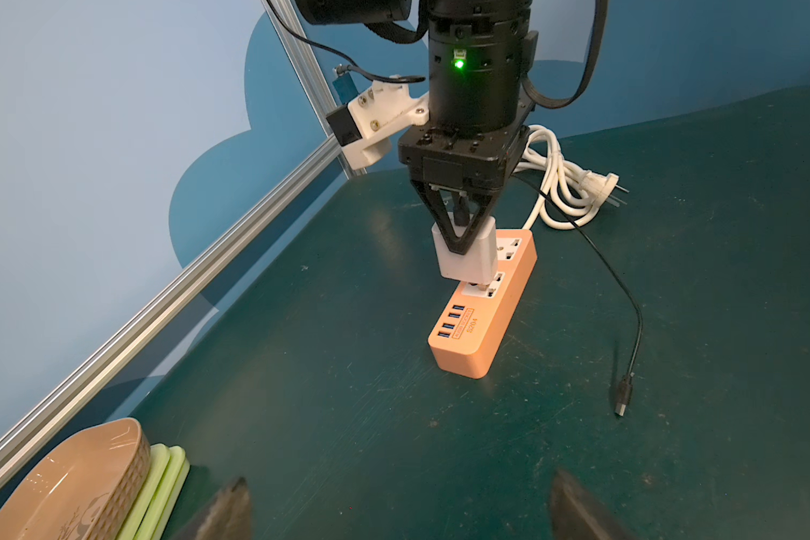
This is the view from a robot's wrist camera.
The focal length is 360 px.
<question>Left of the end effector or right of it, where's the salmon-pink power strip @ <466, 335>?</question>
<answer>Pretty sure it's right.</answer>
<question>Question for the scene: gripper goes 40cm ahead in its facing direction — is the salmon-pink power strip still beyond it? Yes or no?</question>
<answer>No</answer>
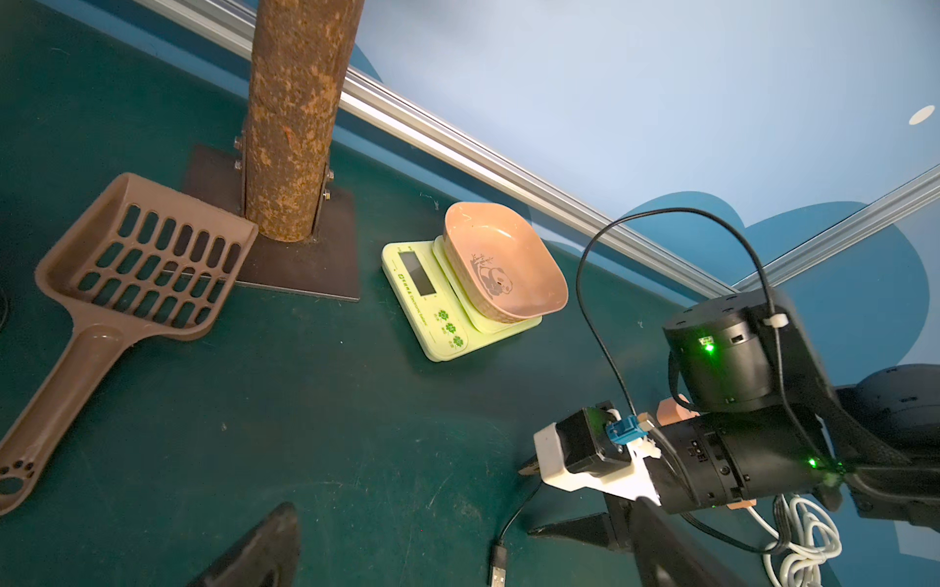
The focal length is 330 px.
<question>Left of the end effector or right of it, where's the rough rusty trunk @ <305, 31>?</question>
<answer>Pretty sure it's left.</answer>
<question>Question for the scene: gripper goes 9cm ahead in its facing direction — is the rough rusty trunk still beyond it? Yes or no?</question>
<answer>Yes</answer>
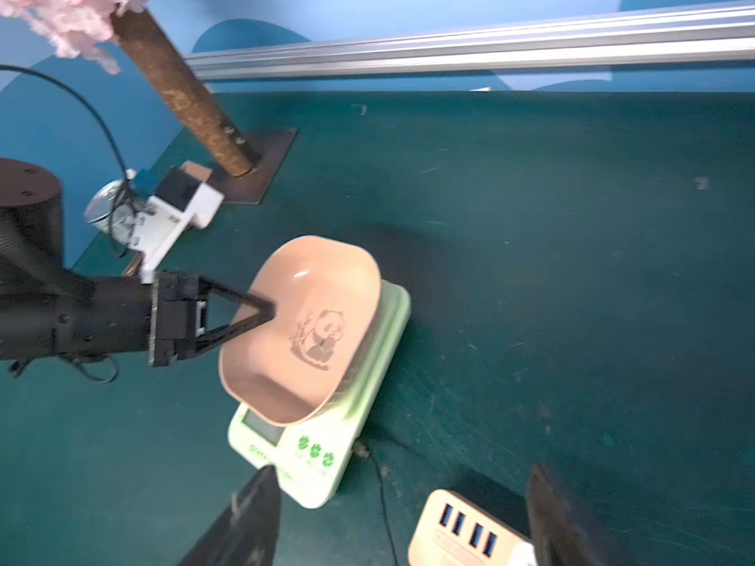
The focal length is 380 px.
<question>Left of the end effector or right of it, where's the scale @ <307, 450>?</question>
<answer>Pretty sure it's left.</answer>
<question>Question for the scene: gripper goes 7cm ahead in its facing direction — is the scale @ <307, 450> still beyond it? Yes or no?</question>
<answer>Yes</answer>
